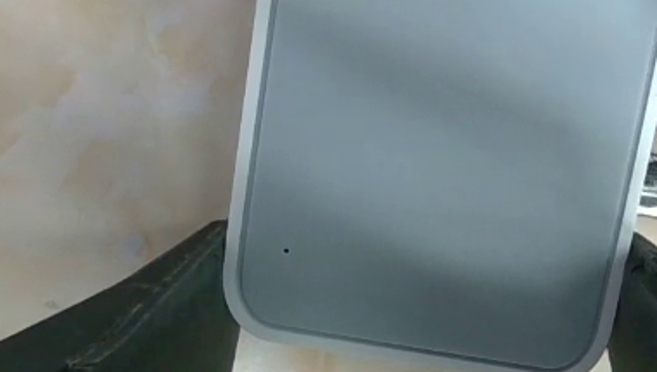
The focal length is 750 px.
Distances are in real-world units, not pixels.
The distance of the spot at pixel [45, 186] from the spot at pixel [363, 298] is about 6.8 centimetres.
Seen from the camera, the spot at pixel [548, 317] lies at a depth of 12.8 centimetres.
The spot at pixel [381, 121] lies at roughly 12.4 centimetres from the camera.
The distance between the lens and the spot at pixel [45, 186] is 15.3 centimetres.
